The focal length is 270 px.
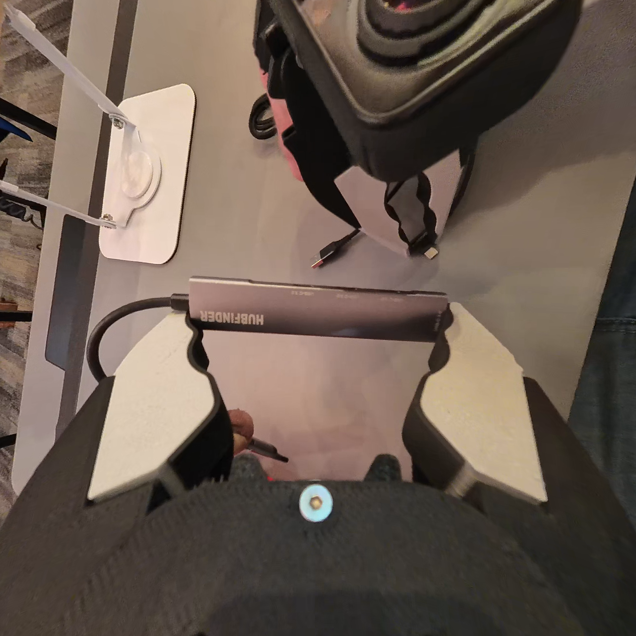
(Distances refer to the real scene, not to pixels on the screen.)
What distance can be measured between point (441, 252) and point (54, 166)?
0.653 meters

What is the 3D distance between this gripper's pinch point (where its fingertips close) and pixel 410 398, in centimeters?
13.5

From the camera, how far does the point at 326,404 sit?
25.2 cm

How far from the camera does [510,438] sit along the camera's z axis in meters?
0.063

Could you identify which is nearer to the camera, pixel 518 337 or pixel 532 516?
pixel 532 516

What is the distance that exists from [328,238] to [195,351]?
7.48 inches

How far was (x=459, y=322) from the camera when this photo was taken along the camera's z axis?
0.340 ft

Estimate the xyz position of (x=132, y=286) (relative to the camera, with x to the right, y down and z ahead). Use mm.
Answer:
(-260, -45, 374)

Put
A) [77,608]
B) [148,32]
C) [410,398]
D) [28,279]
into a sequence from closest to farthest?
[77,608] → [410,398] → [148,32] → [28,279]

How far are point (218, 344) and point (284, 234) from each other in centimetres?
14.6

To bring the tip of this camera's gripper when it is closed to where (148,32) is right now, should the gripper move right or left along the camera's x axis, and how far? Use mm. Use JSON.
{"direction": "left", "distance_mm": 236}

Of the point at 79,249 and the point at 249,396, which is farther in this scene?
the point at 79,249

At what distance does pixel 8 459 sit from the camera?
200.5cm

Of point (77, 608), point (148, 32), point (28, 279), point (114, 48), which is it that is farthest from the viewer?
point (28, 279)

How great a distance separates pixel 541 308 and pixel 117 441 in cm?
24.2

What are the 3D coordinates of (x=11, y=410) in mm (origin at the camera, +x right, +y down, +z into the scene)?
(-2316, 701, 2014)

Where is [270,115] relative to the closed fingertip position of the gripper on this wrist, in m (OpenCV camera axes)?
(-0.051, -0.204, 0.140)

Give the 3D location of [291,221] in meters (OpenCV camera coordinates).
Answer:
(-0.026, -0.099, 0.271)

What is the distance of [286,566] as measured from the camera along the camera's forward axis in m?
0.042

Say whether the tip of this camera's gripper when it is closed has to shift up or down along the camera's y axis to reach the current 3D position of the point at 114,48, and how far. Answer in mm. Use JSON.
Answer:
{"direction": "up", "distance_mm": 395}

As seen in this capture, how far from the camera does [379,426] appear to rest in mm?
231

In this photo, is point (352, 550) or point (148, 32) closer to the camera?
point (352, 550)

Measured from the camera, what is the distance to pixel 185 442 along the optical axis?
63 mm

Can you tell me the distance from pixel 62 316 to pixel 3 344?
8.622ft

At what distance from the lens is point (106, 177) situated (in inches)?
15.54

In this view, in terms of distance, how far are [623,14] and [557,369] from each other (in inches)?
9.22

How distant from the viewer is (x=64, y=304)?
0.446 meters
